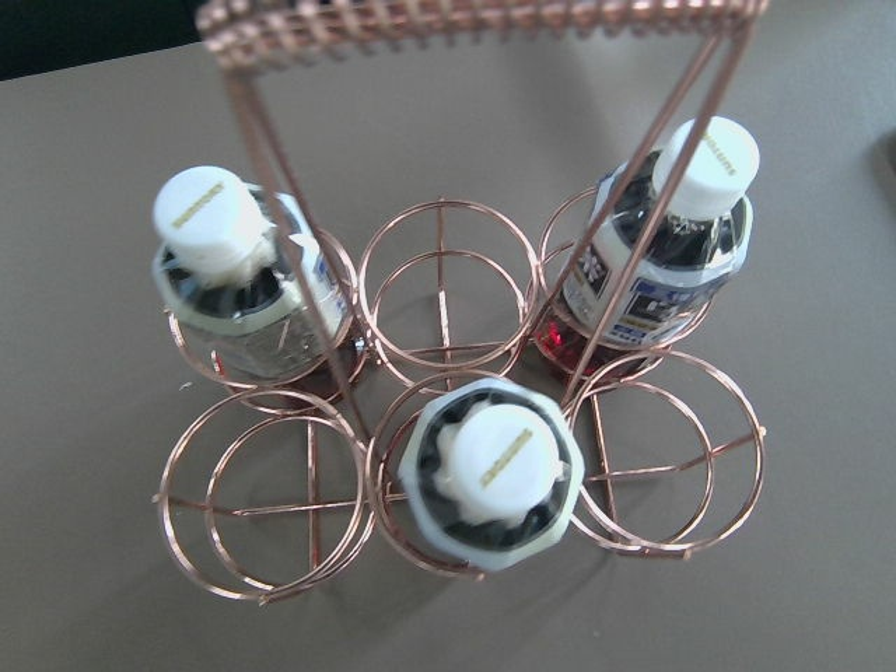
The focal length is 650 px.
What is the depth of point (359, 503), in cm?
38.6
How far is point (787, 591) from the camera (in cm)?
37.9
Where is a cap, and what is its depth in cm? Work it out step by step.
Location: (210, 220)
Endpoints: (175, 175), (241, 261)
Size in the image = √((241 - 175)² + (261 - 175)²) = 108 px
Physical size ≈ 3.9 cm
Distance = focal length × physical size / size in the image = 650 × 3.9 / 108 = 23.5 cm
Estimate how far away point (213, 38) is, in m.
0.125
